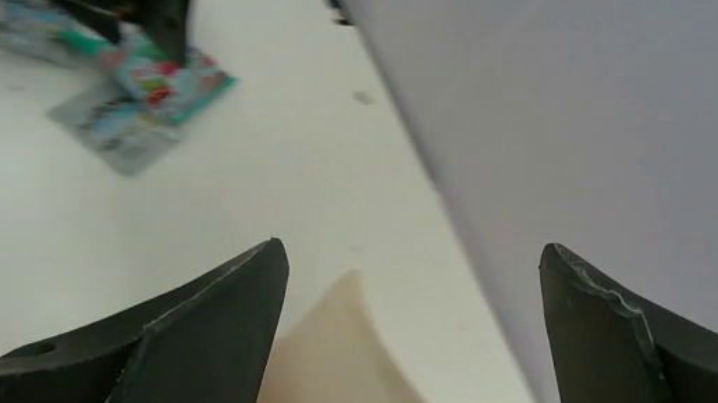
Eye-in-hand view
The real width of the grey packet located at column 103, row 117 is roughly 10.8 centimeters.
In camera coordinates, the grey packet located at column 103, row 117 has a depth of 60.2 centimeters.
